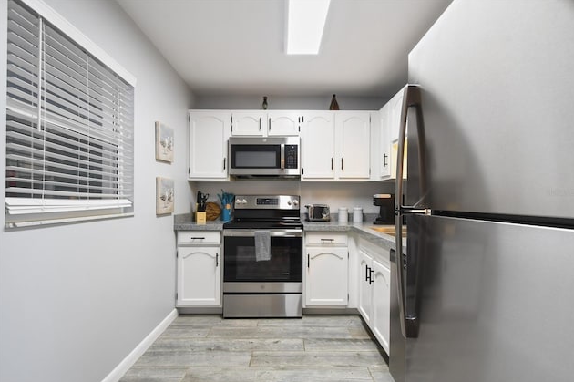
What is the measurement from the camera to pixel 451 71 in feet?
2.20

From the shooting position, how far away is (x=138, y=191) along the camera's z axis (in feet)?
6.70

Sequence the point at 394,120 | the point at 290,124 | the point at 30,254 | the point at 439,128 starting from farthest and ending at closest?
the point at 290,124 → the point at 394,120 → the point at 30,254 → the point at 439,128

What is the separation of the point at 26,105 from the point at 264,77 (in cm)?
212

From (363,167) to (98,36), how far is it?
2554 millimetres

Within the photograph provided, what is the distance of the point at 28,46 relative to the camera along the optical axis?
120cm

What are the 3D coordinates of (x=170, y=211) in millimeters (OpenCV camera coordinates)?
(-1059, 191, 2644)

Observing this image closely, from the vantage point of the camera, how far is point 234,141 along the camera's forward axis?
315cm

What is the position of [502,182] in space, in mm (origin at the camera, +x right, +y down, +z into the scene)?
(381, -15, 513)

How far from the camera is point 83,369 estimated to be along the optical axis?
1513mm

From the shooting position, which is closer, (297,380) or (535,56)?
(535,56)

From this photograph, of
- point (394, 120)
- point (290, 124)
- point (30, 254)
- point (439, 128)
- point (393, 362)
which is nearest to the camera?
point (439, 128)

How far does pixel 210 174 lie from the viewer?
10.5 ft

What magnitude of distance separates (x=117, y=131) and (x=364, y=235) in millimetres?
1982

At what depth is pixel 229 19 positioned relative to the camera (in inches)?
78.9

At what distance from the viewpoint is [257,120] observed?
10.6ft

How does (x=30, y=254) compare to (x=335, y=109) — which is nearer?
(x=30, y=254)

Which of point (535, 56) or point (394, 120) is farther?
point (394, 120)

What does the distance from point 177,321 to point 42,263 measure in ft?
5.79

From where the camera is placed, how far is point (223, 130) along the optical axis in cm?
321

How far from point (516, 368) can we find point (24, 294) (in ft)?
5.27

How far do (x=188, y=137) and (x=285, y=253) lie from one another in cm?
164

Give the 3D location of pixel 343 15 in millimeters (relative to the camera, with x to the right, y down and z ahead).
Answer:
(378, -1167, 1930)
